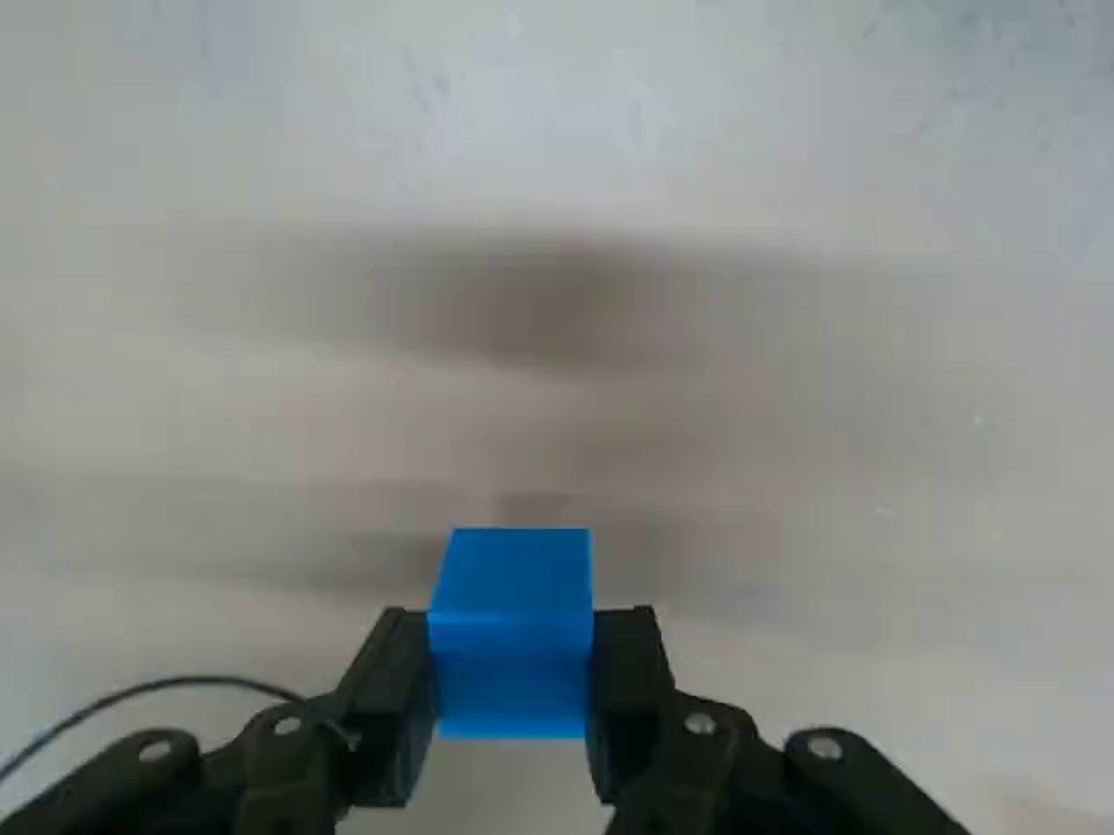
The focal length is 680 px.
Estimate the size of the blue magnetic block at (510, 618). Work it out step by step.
Real span ~ 4.4 cm
Edges: (510, 527), (510, 738)
Span in pixels = 738 - 527 = 211 px
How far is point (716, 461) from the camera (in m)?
0.200
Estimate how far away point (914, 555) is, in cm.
21.2
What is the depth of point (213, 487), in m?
0.202
